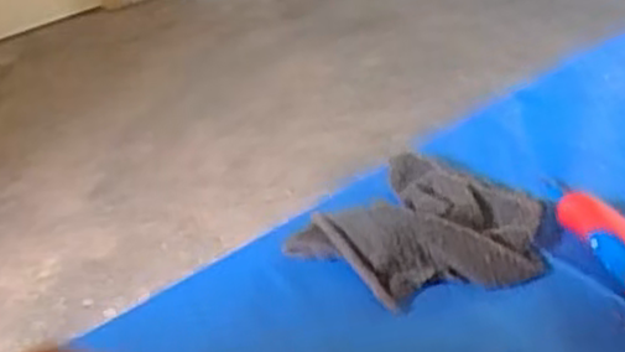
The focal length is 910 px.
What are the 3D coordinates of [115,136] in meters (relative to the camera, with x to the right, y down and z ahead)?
(-0.435, -0.086, 1.985)

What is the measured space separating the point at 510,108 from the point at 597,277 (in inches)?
7.70

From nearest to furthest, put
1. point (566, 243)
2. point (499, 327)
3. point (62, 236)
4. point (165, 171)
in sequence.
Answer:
point (499, 327)
point (566, 243)
point (62, 236)
point (165, 171)

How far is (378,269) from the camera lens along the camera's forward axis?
0.546m

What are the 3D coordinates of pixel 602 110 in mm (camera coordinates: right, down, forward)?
(223, -50, 705)

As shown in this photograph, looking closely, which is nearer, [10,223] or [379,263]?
[379,263]

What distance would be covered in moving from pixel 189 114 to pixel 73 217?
0.451 m

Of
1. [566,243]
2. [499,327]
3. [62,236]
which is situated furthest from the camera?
[62,236]

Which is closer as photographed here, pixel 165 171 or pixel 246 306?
pixel 246 306

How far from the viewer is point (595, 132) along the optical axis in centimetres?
68.7

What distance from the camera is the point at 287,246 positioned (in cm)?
56.8

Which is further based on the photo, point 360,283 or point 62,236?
point 62,236

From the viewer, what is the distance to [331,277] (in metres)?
0.548

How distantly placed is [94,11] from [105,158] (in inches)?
32.17

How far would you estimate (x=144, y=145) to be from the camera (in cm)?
195.4

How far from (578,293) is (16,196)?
1.377 metres

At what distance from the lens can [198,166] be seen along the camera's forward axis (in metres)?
1.925

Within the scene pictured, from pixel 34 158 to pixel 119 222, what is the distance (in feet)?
1.500

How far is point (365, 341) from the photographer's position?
1.661 ft

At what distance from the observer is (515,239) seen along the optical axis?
0.562 metres

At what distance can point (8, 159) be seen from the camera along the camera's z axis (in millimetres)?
2069

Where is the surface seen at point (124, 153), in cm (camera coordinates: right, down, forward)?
(-40.6, -4.9, 193.8)

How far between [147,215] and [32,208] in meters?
0.219
